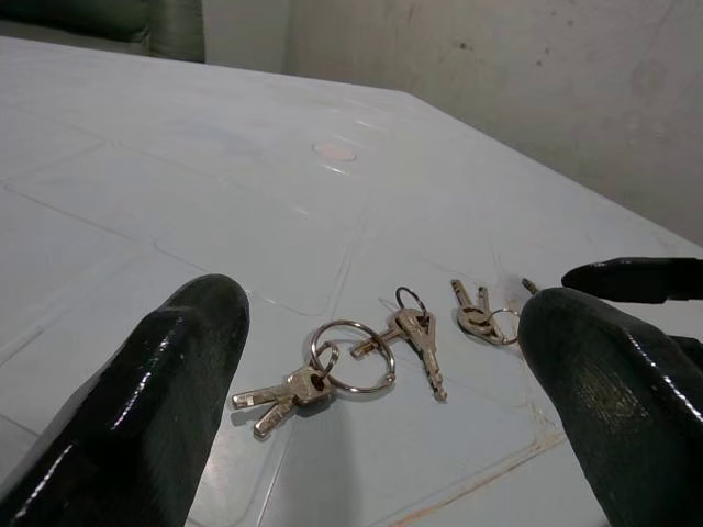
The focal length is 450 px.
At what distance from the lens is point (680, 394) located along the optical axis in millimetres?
62

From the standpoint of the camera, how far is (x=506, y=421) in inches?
7.73

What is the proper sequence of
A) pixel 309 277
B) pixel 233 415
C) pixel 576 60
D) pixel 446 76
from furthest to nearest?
pixel 446 76 > pixel 576 60 > pixel 309 277 > pixel 233 415

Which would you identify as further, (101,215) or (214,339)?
(101,215)

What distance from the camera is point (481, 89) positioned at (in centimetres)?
93.5

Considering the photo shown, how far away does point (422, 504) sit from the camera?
153mm

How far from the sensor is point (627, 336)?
0.072 m

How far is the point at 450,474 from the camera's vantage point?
0.545 feet

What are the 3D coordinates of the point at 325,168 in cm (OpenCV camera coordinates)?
(-3.0, -8.7, 42.2)

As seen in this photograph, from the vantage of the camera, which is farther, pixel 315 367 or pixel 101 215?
pixel 101 215

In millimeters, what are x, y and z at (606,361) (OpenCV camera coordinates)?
(41, 17, 74)

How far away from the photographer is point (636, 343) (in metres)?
0.070

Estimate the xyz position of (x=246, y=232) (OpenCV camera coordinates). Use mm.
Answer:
(-71, -18, 283)

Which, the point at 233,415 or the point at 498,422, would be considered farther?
the point at 498,422

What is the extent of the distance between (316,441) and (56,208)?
0.208 m

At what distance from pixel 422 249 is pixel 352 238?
52 millimetres

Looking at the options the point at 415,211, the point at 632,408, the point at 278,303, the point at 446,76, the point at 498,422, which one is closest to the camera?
the point at 632,408

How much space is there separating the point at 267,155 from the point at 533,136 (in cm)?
64.3

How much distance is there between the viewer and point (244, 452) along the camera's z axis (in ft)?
0.503

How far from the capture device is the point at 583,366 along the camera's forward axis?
80mm

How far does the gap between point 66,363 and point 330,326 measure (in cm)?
11.0

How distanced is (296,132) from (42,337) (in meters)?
0.380

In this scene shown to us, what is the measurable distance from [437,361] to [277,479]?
3.91 inches
